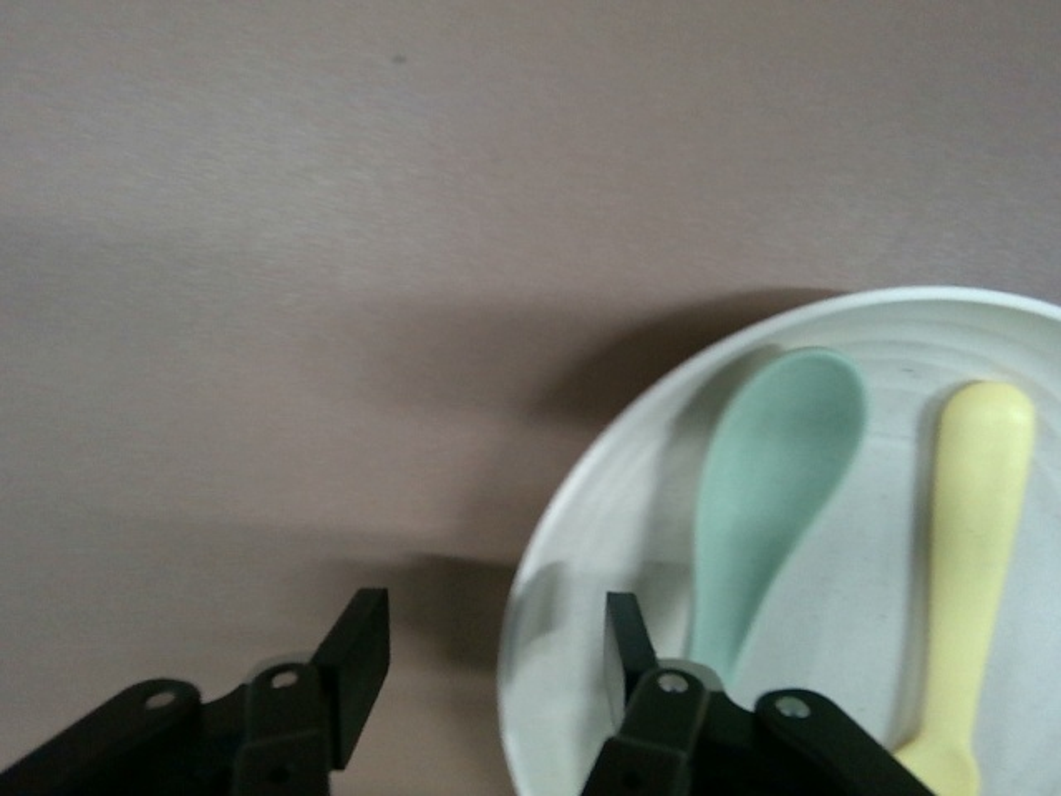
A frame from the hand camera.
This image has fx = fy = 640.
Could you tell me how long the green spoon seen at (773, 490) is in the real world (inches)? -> I'd say 3.1 in.
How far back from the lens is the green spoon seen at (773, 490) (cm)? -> It's 17.2 cm away.
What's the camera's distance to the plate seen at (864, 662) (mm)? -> 190 mm.
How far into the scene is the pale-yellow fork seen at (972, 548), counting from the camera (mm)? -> 179 mm, roughly.
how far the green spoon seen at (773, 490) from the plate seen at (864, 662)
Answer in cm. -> Close to 6.6 cm.
